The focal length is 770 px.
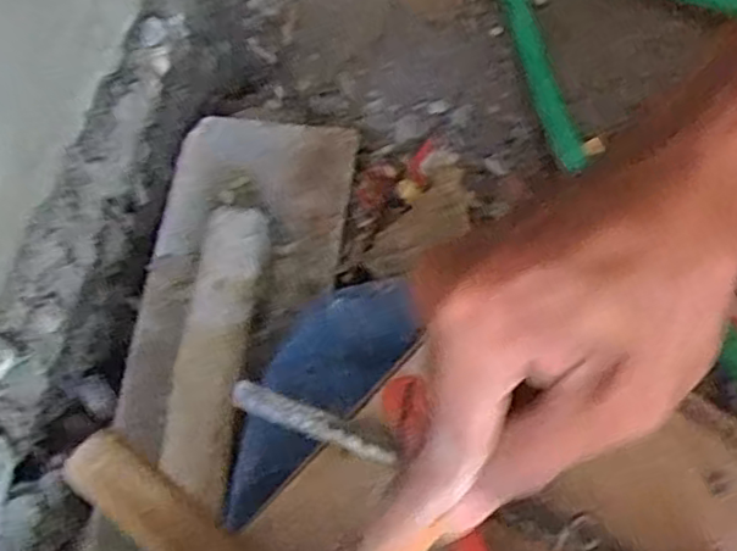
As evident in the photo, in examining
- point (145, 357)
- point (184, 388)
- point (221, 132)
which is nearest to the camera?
point (184, 388)

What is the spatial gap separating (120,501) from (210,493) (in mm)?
98

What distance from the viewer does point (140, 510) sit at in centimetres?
28.7

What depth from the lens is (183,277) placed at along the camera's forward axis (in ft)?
1.56

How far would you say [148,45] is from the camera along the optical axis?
0.51m

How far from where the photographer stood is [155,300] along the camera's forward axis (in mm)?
471

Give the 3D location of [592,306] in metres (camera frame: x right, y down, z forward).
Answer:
(0.056, 0.008, 0.194)

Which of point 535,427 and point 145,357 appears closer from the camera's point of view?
point 535,427

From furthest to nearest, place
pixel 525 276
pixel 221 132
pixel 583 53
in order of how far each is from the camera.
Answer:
pixel 583 53 > pixel 221 132 > pixel 525 276

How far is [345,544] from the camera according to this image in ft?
0.96

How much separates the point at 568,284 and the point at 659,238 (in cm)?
2.6

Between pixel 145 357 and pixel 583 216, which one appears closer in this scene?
pixel 583 216

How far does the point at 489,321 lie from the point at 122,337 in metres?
0.35

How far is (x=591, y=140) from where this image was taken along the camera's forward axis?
0.55 m

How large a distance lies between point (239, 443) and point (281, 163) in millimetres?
211

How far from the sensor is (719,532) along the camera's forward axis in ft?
0.95

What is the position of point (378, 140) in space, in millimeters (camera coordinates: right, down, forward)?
(8, -102, 580)

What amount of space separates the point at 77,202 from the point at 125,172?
0.123 ft

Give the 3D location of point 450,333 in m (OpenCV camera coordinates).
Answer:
(0.021, 0.015, 0.197)

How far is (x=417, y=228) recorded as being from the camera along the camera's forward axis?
1.679ft

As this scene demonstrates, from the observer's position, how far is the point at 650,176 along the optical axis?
0.20 metres
